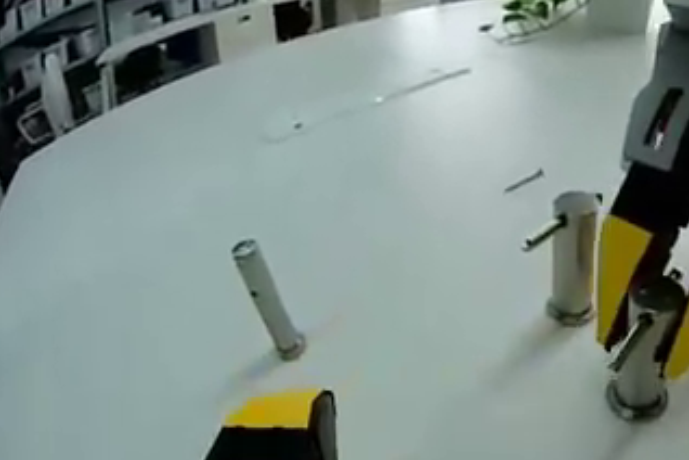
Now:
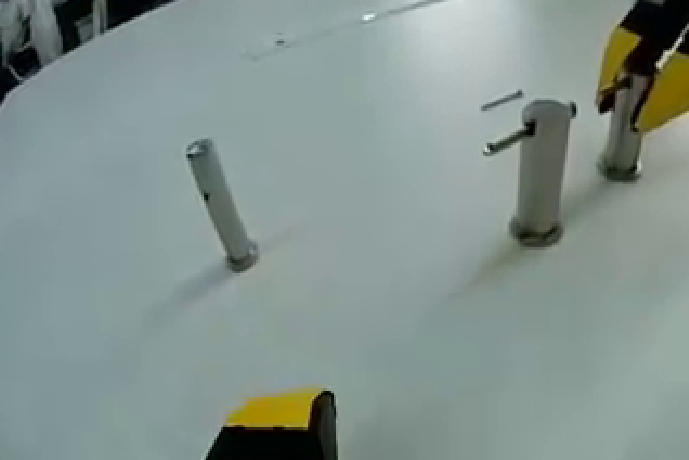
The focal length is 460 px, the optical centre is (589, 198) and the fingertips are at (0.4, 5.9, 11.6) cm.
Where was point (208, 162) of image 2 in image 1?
[254, 262]
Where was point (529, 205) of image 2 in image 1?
[564, 288]
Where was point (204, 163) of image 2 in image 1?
[251, 264]
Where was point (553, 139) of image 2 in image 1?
[583, 229]
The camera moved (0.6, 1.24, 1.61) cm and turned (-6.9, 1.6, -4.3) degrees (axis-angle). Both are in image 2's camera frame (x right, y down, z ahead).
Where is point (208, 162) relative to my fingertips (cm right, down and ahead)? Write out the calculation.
In image 1: (254, 262)
Lens distortion: too large to triangulate
Estimated depth ≈ 13.7 cm
Right of the camera ≈ -15.3 cm
Down from the camera ≈ -1.4 cm
From the fingertips = (right, down, depth) - fingertips = (-15.3, -1.4, 13.7) - (0.4, 5.9, 11.6) = (-15.7, -7.3, 2.1) cm
Between the fingers? no
